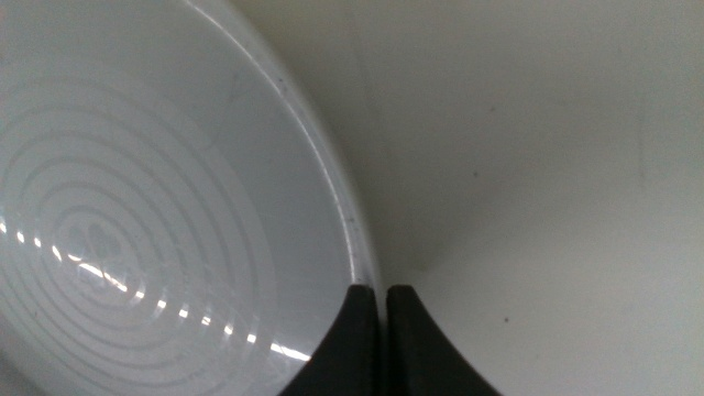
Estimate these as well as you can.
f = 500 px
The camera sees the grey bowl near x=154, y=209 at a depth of 13.6 centimeters.
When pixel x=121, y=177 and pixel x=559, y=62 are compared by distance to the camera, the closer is pixel x=559, y=62.
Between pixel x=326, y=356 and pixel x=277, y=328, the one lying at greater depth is pixel x=277, y=328.
